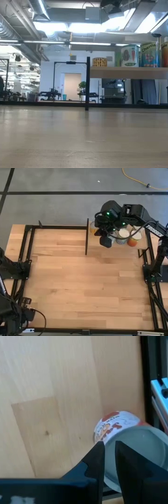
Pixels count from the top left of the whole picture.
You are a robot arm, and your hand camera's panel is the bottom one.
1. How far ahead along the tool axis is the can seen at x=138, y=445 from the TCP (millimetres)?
19 mm
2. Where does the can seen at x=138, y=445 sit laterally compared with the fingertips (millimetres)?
29 mm right
